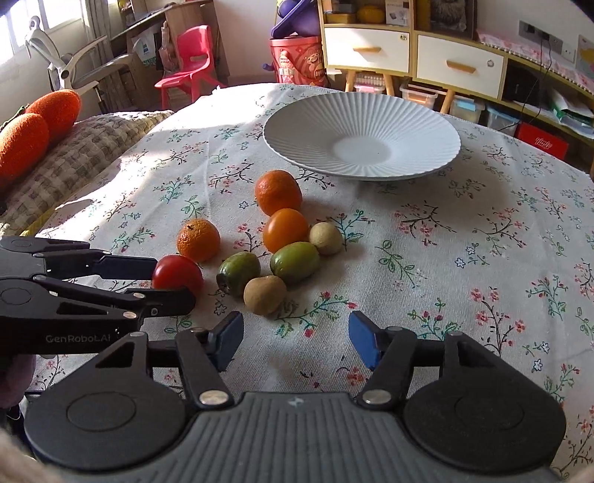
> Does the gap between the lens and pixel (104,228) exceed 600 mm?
no
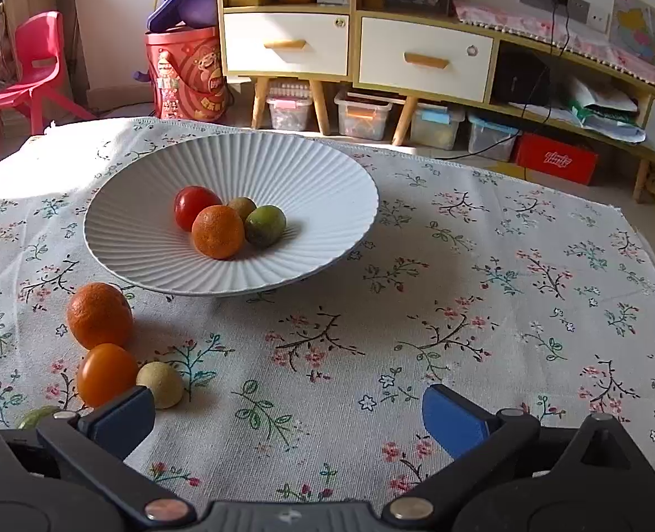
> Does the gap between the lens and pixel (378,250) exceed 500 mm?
no
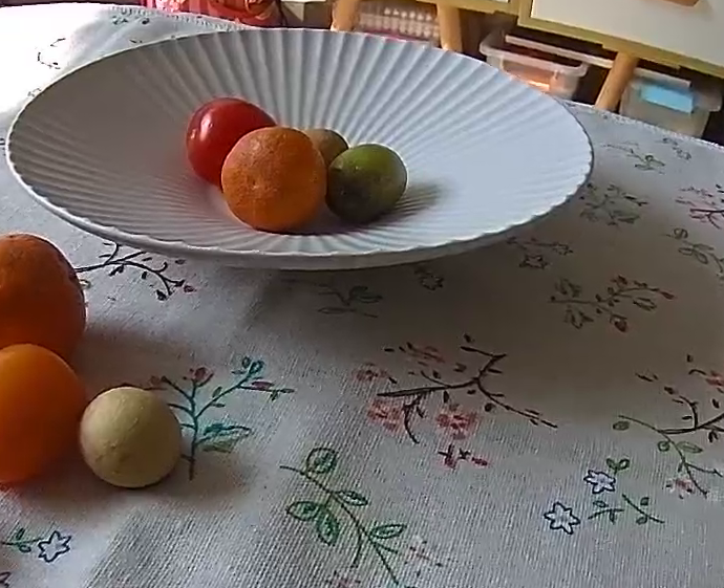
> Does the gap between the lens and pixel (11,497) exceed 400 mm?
no
